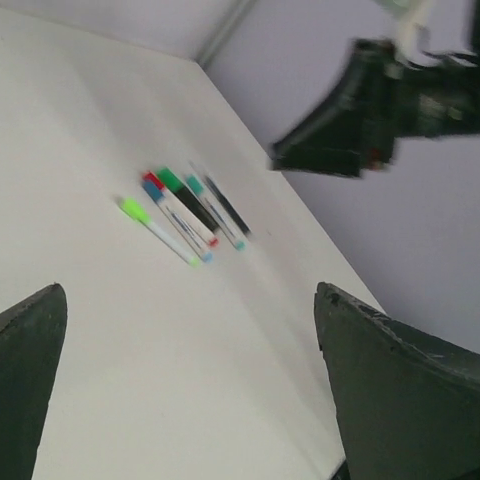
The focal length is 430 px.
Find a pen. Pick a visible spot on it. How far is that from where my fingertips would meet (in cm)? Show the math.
Where the fingertips would meet: pixel (190, 293), depth ≈ 14.9 cm
Pen: pixel (129, 205), depth ≈ 47.7 cm
Ahead = object depth − fingertip depth = 47.7 − 14.9 = 32.8 cm
Right of the fingertips ≈ -7.1 cm
Down from the fingertips ≈ -5.8 cm
Distance = √(ahead² + right² + down²) = √(32.8² + (-7.1)² + (-5.8)²) = 34.1 cm
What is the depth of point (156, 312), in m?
0.417
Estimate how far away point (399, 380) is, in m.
0.088
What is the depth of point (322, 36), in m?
0.773
